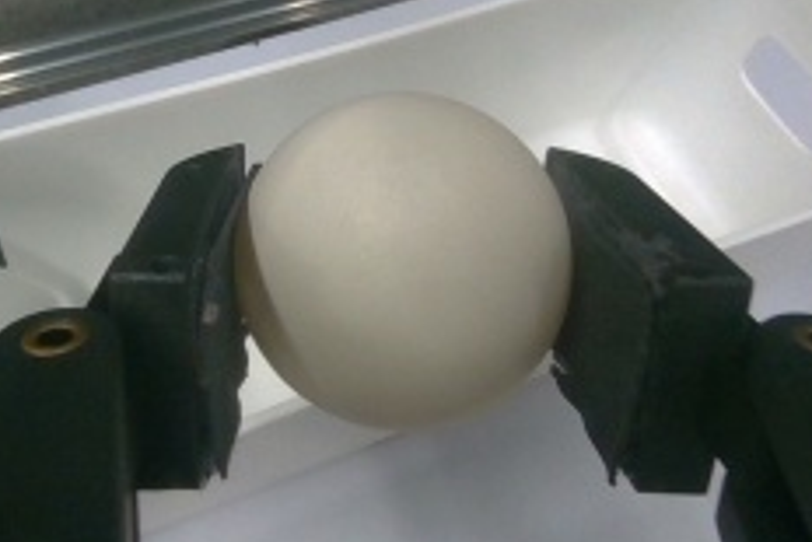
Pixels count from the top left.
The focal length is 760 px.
Hey, how wide's the cream ball? (in mm) Tell me briefly.
Answer: That'd be about 38 millimeters.
How far from the camera would you say the white bin is? (in mm) Tell me briefly.
Answer: Its depth is about 277 millimeters.
